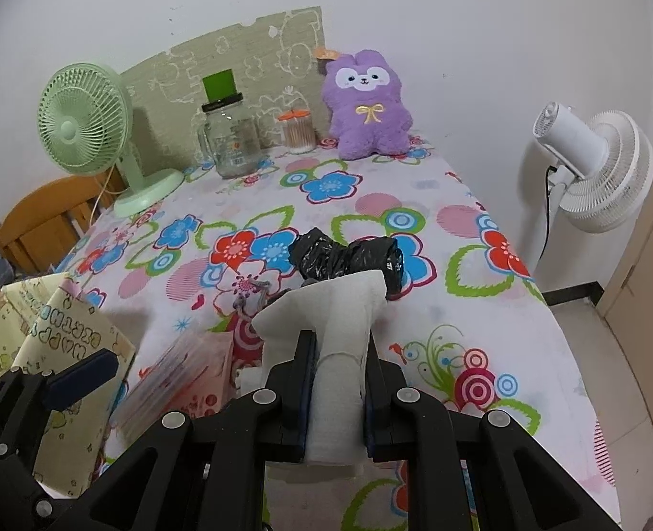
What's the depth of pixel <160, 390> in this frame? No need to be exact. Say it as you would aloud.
sixteen centimetres
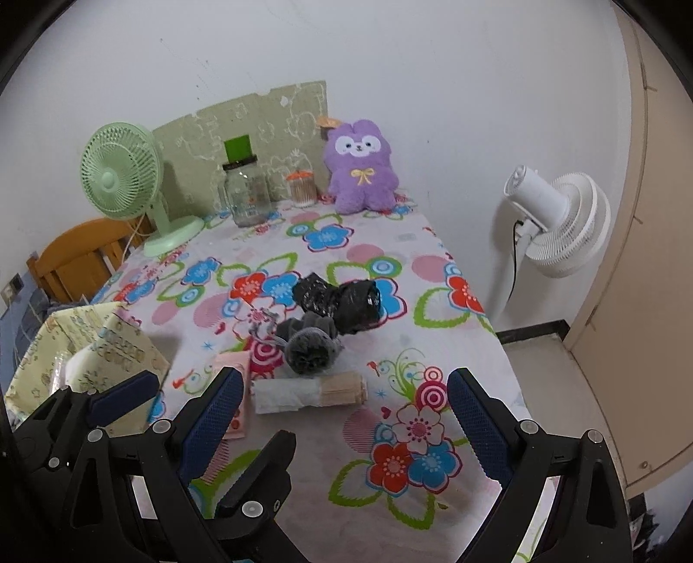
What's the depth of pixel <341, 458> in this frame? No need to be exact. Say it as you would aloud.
seventeen centimetres
